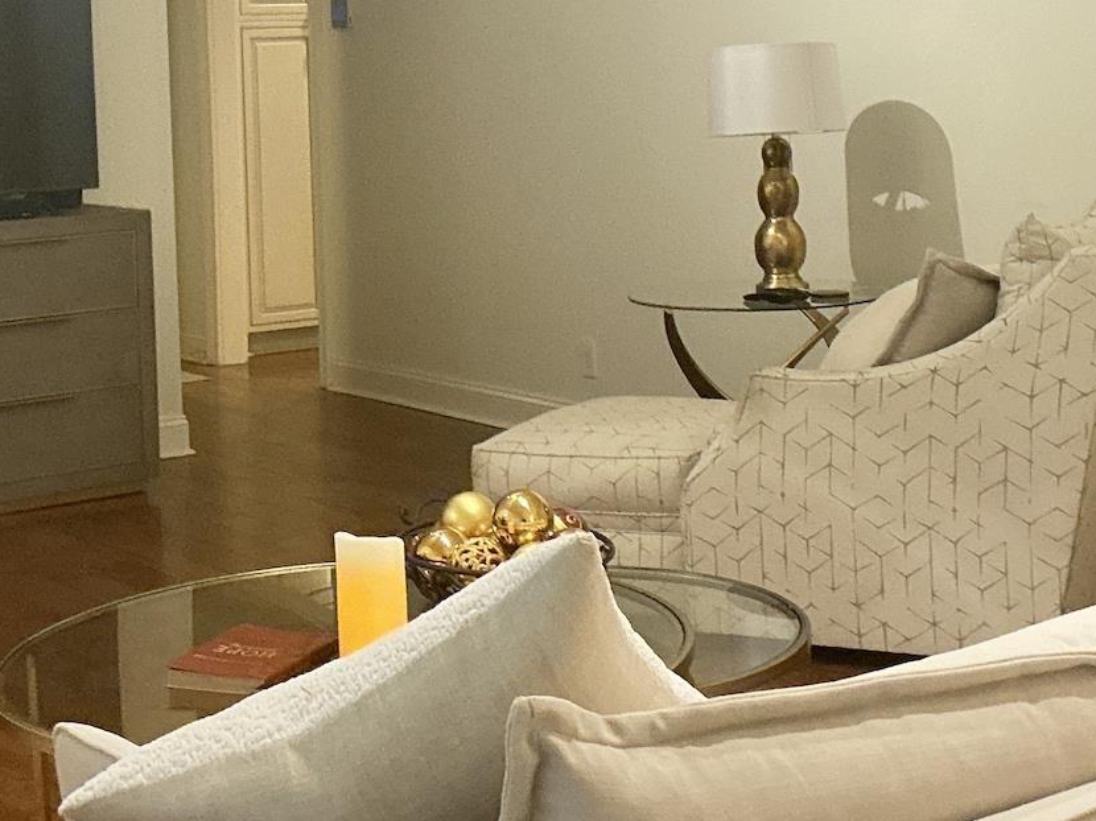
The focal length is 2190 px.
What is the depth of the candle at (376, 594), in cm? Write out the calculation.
Endpoints: (347, 532), (353, 654)
Actual size: about 17.8 cm
Size in pixels = sqrt((353 - 347)^2 + (654 - 532)^2) = 122 px
Distance = focal length * actual size / size in pixels = 2190 * 17.8 / 122 = 319.5 cm
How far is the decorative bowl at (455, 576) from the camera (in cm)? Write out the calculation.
Endpoints: (409, 589), (611, 540)
Actual size: about 32.4 cm
Size in pixels = sqrt((611 - 409)^2 + (589 - 540)^2) = 208 px
Distance = focal length * actual size / size in pixels = 2190 * 32.4 / 208 = 341.1 cm
